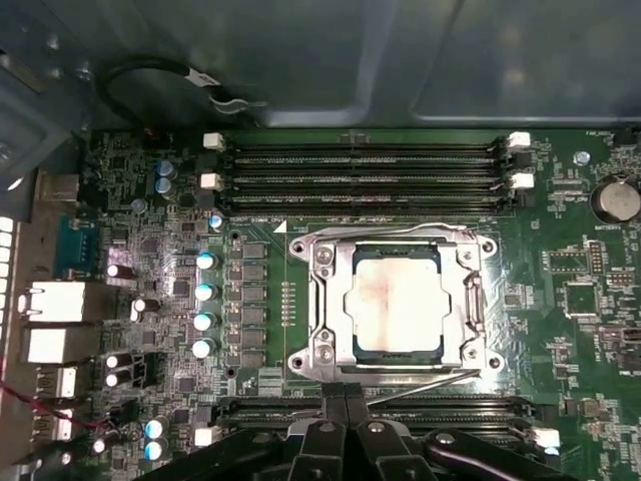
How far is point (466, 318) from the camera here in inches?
7.36

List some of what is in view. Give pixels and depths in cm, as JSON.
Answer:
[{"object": "green motherboard", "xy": [562, 330], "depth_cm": 19.2}, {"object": "cpu", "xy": [397, 302], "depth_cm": 18.6}]

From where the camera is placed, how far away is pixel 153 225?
20.1 centimetres

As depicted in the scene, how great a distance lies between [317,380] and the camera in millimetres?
187

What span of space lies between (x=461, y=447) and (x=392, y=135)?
0.149 m

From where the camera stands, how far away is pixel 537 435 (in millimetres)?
169

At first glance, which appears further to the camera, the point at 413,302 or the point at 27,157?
the point at 413,302

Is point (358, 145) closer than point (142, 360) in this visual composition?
No

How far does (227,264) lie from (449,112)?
0.436ft

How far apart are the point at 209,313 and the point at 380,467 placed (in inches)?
4.90

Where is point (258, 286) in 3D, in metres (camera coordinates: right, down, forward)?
(-0.029, 0.020, 0.191)

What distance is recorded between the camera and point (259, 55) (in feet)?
0.504

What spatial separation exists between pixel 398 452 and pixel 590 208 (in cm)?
17.2

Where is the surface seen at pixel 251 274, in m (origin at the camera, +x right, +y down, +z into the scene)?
(-0.032, 0.014, 0.190)

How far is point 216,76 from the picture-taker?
168mm

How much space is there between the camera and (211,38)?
0.144 m

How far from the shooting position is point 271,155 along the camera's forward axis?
0.201 meters

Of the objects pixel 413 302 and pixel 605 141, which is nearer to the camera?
pixel 413 302
